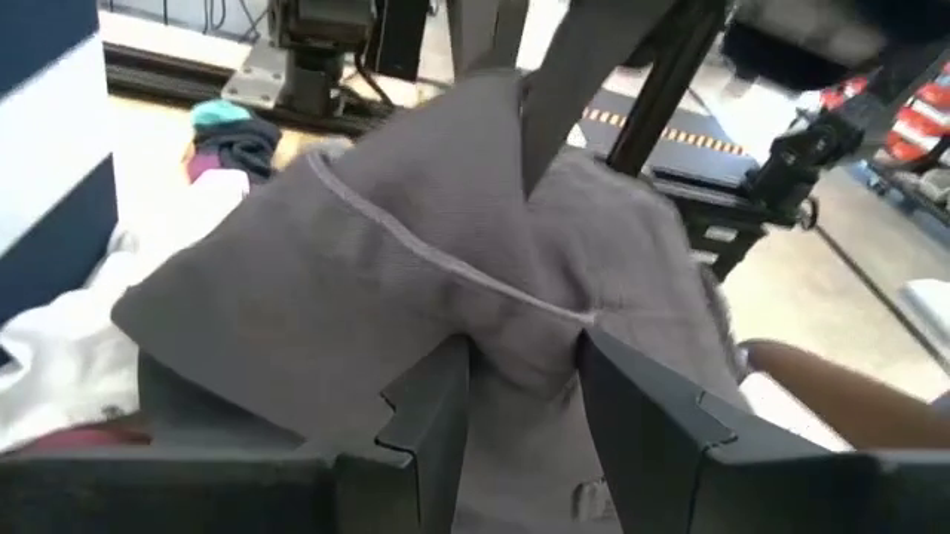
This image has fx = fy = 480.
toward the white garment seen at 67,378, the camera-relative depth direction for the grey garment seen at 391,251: farther
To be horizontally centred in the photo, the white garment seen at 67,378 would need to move right.
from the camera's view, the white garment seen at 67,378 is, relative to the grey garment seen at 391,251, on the left.
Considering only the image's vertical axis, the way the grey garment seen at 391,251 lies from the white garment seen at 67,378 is up.
